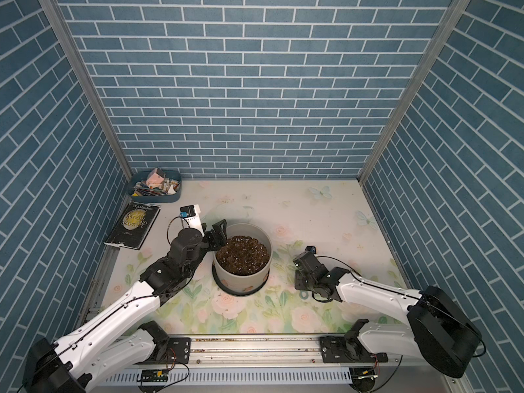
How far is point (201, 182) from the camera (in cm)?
122.3
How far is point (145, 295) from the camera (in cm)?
49.5
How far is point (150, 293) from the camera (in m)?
0.50
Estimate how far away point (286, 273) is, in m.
0.92
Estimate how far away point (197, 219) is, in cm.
65.6
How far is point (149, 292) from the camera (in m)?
0.51
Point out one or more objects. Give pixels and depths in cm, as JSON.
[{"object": "white ceramic pot with soil", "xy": [244, 265], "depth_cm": 82.7}, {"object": "teal tray with clutter", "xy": [156, 184], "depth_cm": 113.0}, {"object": "black book gold cover", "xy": [133, 224], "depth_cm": 103.5}]
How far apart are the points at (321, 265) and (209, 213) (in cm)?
56.0
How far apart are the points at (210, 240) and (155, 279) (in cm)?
17.6
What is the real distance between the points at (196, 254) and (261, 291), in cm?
41.2
